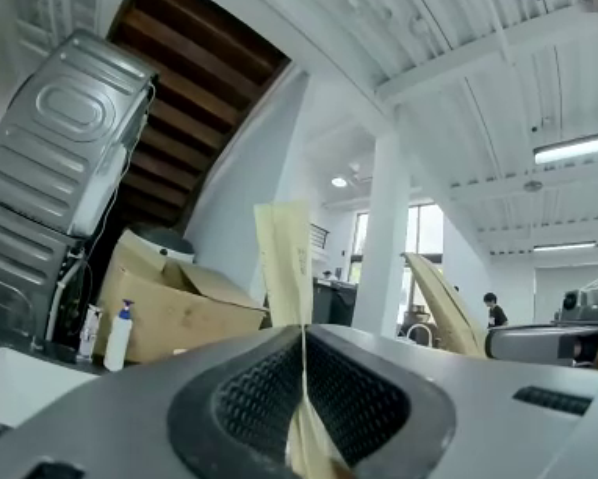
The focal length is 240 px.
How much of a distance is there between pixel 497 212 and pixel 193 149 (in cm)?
445.8

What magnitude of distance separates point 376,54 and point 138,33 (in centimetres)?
177.1

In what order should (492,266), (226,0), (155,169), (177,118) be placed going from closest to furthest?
1. (226,0)
2. (177,118)
3. (155,169)
4. (492,266)

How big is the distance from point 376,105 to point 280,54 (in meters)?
0.869

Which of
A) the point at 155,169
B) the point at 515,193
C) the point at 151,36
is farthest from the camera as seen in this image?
the point at 515,193

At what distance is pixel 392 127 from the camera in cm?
181.2

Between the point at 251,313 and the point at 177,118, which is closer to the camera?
the point at 251,313

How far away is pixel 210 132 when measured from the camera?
6.242 ft

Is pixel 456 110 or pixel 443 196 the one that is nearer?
pixel 456 110

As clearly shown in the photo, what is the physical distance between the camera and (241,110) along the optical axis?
71.66 inches

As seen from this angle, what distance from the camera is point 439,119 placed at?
6.173ft

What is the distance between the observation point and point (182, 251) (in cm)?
159.5

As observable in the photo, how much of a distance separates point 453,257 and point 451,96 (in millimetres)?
4824

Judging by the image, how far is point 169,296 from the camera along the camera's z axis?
2.261ft

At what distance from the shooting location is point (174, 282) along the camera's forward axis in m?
1.167

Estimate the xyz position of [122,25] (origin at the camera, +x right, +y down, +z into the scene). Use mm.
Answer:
(-1243, -1461, 1016)

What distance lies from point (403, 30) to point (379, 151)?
993mm

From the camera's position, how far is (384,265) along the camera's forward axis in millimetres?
1595

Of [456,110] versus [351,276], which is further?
[351,276]

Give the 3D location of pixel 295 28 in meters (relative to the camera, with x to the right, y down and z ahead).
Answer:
(-0.020, -1.301, 1.136)

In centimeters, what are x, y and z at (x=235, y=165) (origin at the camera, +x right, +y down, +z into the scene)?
(-57.7, -67.0, 202.6)

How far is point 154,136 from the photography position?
1.781 m

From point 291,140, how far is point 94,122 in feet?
3.376
